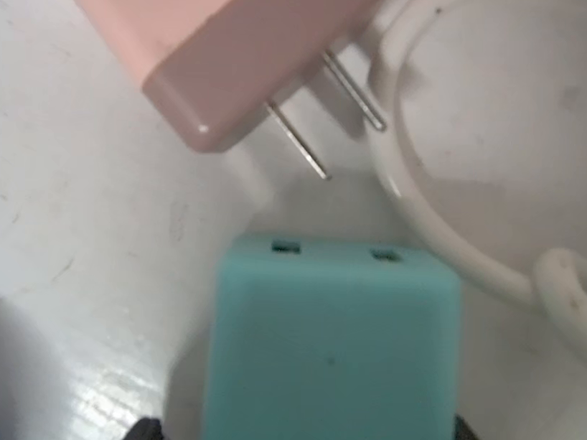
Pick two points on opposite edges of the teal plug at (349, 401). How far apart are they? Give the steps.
Physical size ~ 3.9 cm
Endpoints: (206, 392), (455, 409)
Size in pixels = sqrt((455 - 206)**2 + (409 - 392)**2) = 250 px
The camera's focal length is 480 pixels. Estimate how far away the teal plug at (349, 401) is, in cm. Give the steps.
Depth = focal length * physical size / size in pixels = 480 * 3.9 / 250 = 7.5 cm
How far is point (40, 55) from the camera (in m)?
0.096
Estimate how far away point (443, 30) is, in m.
0.097
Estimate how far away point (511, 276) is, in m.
0.100
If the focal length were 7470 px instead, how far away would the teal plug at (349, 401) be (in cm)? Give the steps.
Depth = focal length * physical size / size in pixels = 7470 * 3.9 / 250 = 116.5 cm
